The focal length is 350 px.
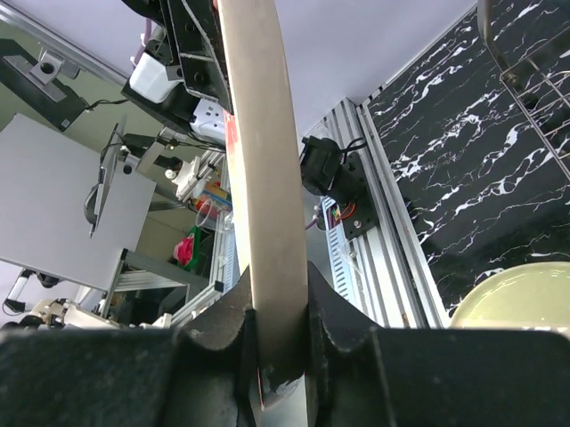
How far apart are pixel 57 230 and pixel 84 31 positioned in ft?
5.80

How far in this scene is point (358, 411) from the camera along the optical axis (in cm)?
4.0

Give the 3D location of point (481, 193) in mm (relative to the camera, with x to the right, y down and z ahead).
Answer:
(264, -33, 475)

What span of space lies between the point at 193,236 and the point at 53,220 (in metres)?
0.94

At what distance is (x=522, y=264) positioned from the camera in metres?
0.40

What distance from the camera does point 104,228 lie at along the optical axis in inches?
92.29

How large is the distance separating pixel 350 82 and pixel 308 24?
0.555ft

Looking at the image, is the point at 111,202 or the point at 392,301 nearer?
the point at 392,301

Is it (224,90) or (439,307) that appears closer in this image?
(224,90)

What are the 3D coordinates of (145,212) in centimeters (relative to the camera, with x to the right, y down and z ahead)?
(-108.8, -3.9, 264.9)

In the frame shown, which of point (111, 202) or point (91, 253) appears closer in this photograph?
point (91, 253)

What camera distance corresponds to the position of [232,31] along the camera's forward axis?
83mm

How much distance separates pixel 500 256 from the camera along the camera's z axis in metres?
0.42

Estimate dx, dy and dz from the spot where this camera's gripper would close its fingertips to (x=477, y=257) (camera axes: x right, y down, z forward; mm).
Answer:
(242, 32, 291)

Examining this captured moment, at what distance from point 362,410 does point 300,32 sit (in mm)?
830

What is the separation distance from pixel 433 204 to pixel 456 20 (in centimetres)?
40.0

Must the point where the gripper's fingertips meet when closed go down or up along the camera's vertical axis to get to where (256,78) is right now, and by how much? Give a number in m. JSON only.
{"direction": "up", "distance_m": 0.052}

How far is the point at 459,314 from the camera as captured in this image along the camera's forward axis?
41.5 centimetres

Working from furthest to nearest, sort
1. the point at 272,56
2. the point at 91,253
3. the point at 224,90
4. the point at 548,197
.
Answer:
the point at 91,253
the point at 548,197
the point at 224,90
the point at 272,56

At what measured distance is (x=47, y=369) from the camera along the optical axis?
1.23 inches

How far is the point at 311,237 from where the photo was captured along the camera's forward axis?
2.397 feet

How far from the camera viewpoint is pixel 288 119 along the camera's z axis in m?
0.08

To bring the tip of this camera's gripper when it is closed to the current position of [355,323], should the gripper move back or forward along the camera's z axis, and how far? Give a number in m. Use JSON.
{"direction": "back", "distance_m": 0.072}

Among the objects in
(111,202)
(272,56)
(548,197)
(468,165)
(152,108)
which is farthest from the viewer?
(111,202)

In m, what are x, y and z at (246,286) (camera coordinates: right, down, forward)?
(-0.012, 0.021, 0.103)

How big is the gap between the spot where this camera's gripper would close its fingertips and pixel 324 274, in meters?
0.51

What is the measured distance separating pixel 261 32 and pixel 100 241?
2.52 metres
